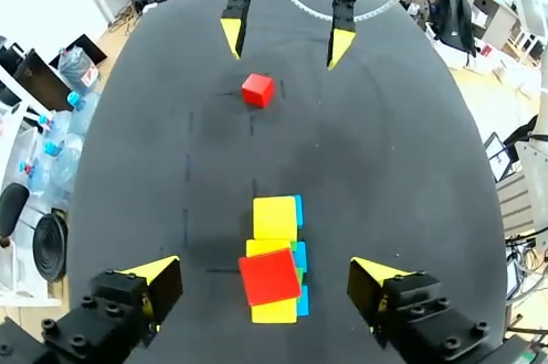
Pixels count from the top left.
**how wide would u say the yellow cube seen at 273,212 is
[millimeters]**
Maybe 30 millimetres.

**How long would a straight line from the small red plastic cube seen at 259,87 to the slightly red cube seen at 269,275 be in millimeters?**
229 millimetres or so.

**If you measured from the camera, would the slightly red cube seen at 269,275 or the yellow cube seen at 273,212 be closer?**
The slightly red cube, I think.

